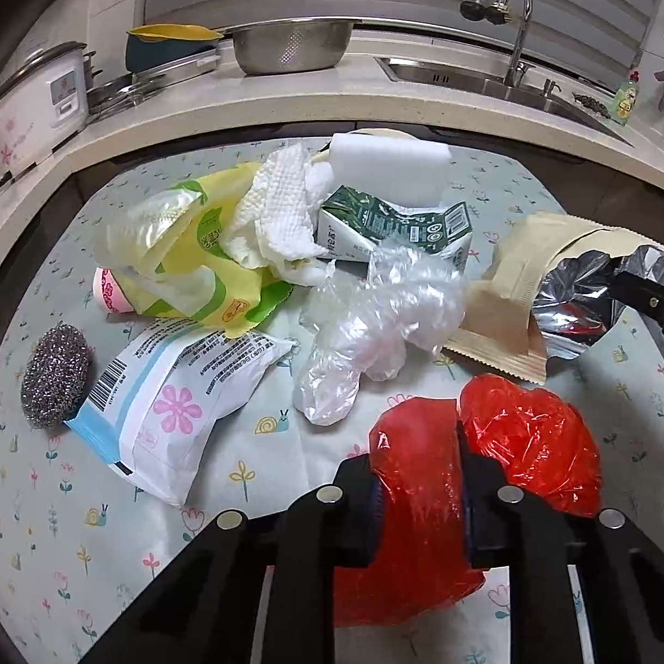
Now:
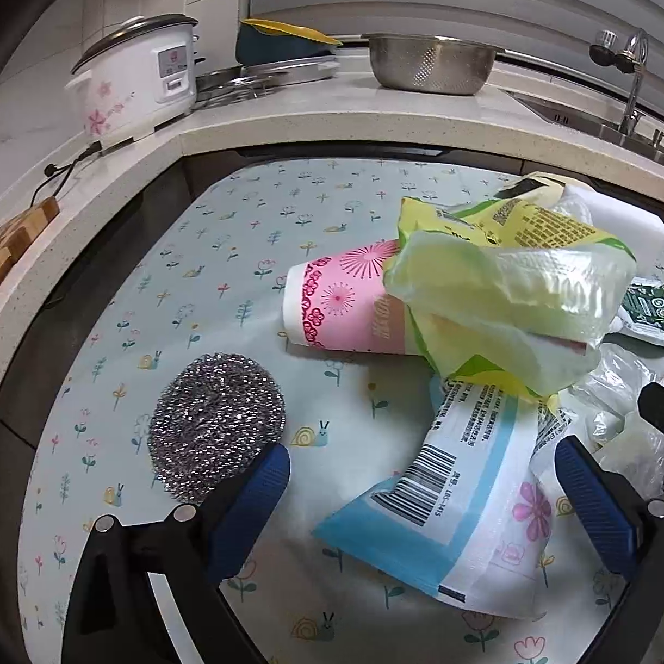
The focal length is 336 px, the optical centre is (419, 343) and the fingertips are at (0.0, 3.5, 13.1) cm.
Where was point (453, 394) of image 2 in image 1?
[148, 325]
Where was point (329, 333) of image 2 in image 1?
[118, 300]
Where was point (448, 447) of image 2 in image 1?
[125, 359]
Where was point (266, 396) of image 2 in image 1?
[69, 350]
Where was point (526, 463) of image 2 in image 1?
[169, 370]
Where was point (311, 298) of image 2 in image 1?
[106, 276]
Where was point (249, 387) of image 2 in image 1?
[60, 346]
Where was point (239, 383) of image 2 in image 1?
[58, 343]
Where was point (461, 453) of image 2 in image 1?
[130, 362]
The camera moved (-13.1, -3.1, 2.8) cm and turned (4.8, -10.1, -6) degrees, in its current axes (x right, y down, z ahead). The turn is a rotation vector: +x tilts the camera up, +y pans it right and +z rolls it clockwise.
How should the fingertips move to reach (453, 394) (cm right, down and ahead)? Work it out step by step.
Same point in image 1: (148, 325)
Lens distortion: too large to triangulate
Depth by eye ≈ 13.2 cm
Right of the camera = (x - centre x) · depth / focal length = (453 - 419) · 13.2 / 336 = 1.3 cm
Down from the camera = (y - centre y) · depth / focal length = (394 - 343) · 13.2 / 336 = 2.0 cm
From the fingertips = (right, down, depth) - fingertips = (1.3, 2.0, 13.2) - (0.0, 3.5, 13.1) = (1.3, -1.5, 0.1) cm
Would the fingertips close on that exact spot? maybe
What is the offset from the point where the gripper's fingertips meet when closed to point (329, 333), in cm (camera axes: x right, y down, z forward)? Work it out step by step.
Same point in image 1: (118, 300)
Lens distortion: too large to triangulate
Depth by eye ≈ 17.4 cm
Right of the camera = (x - centre x) · depth / focal length = (329 - 419) · 17.4 / 336 = -4.7 cm
Down from the camera = (y - centre y) · depth / focal length = (333 - 343) · 17.4 / 336 = -0.5 cm
From the fingertips = (right, down, depth) - fingertips = (-4.7, -0.5, 17.4) - (0.0, 3.5, 13.1) = (-4.7, -4.0, 4.3) cm
Would the fingertips close on that exact spot? no
